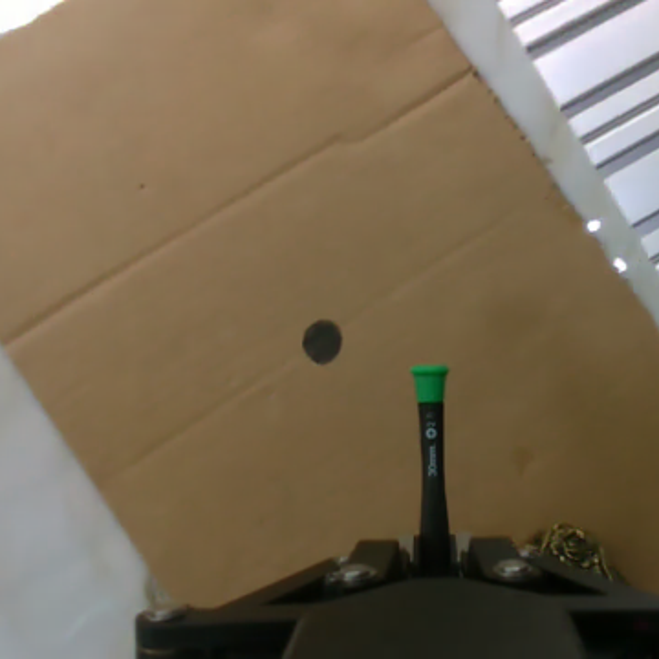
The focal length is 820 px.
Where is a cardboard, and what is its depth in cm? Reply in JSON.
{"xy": [200, 174], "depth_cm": 44.2}
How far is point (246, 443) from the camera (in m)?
0.429
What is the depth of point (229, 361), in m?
0.433
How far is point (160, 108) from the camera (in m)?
0.443
